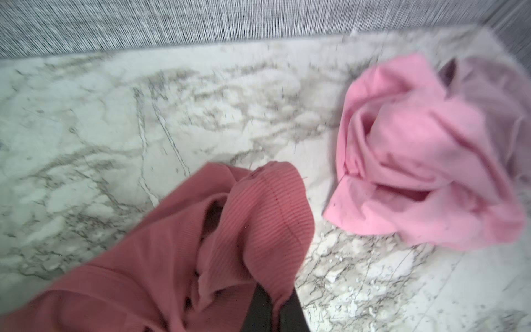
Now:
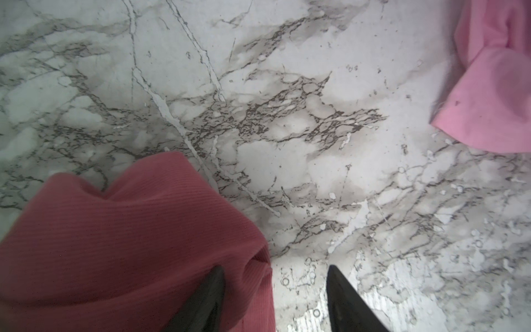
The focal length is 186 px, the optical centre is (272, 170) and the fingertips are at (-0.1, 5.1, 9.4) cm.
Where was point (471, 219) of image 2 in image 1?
[348, 279]
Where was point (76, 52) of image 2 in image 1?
[104, 166]
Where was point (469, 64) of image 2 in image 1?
[338, 182]
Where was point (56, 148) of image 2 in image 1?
[76, 231]
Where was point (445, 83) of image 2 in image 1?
[330, 191]
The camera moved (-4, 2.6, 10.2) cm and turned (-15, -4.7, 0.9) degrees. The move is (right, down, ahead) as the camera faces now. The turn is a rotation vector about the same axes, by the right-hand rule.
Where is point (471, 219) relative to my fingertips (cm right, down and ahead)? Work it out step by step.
Match in image 1: (348, 279)
Lens distortion: small
Without the rotation = (348, 279) rotated by (15, 4.7, -0.9) degrees = (358, 223)
Shift in x = 358 - 471 = -113 px
Pixels from centre = 358 - 272 = 86 px
Depth = (focal length × move right - pixels from centre × move ahead) / shift = (186 × (-4) - 86 × 10.2) / (-113) = (-744 - 877.2) / (-113) = -1621.2 / (-113) = 14.3 cm
Right of the camera ≈ 15.4 cm
Down from the camera ≈ 3.6 cm
From the fingertips = (right, down, depth) - fingertips = (15.4, 3.6, 14.3) - (-0.1, 5.1, 9.4) = (15.5, -1.5, 4.9) cm
Between the fingers? no
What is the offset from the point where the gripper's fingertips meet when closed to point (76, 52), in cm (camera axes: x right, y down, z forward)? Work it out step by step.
Match in image 1: (104, 166)
Lens distortion: small, but non-square pixels can throw off triangulation
Depth ≈ 16.0 cm
Right of the camera ≈ -16.9 cm
Down from the camera ≈ -9.5 cm
From the fingertips = (right, down, depth) - fingertips = (-16.9, -9.5, 16.0) - (-0.1, 5.1, 9.4) = (-16.8, -14.6, 6.6) cm
Between the fingers? no
